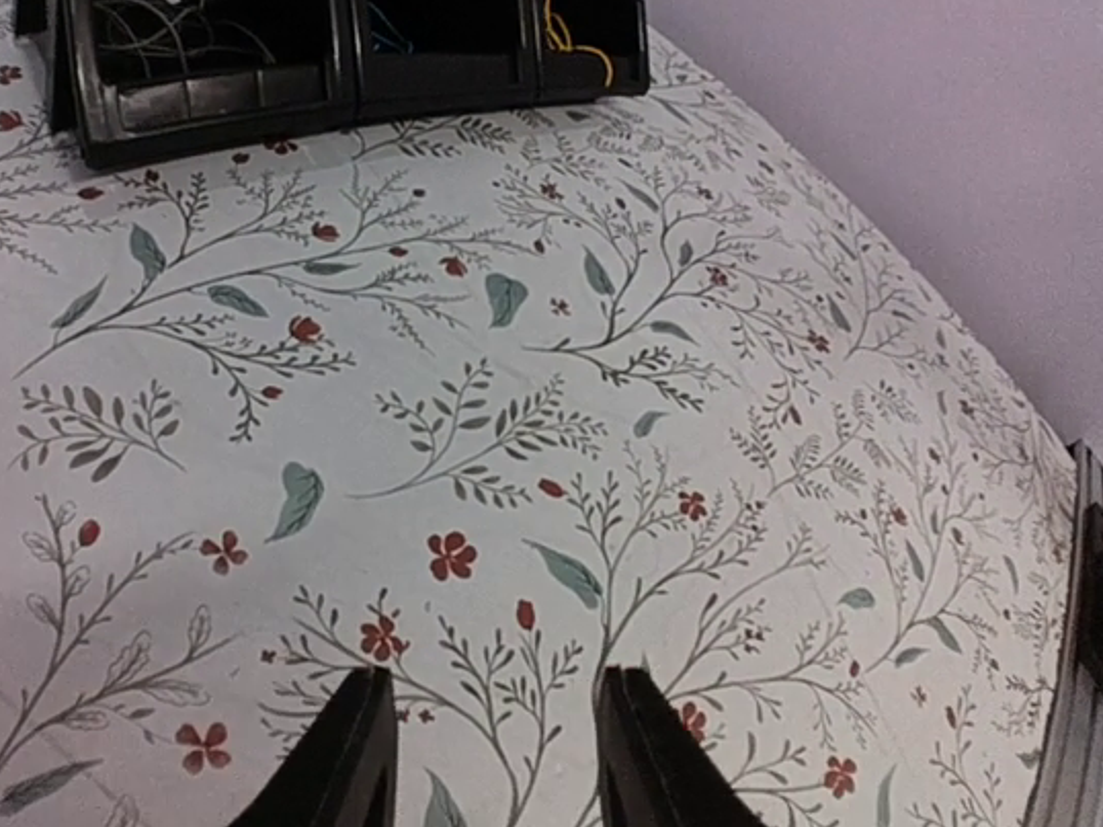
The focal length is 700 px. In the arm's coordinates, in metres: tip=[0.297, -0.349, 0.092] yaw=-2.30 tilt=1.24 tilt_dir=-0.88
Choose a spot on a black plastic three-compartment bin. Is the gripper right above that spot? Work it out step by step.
Black plastic three-compartment bin: pixel (390, 19)
Going straight down, the gripper lands at: (352, 769)
Gap right in the image ≈ -0.042 m, ignoring height (the point only appears right of the landing spot because of the viewpoint)
Gap up in the image ≈ 0.402 m
Image right, in the arm's axes = (cos(yaw), sin(yaw)) = (cos(-2.30), sin(-2.30)) = (-0.666, -0.746)
Image up, in the arm's axes = (-sin(yaw), cos(yaw)) = (0.746, -0.666)
Move = gap right × image right + gap up × image up = -0.042 × (-0.666, -0.746) + 0.402 × (0.746, -0.666) = (0.328, -0.236) m
New position = tip + move = (0.297, -0.349) + (0.328, -0.236) = (0.625, -0.585) m
Length of the move = √(0.328² + (-0.236)²) = 0.404 m
Lined up (within 0.02 m)? 0.404 ≥ 0.02, so no
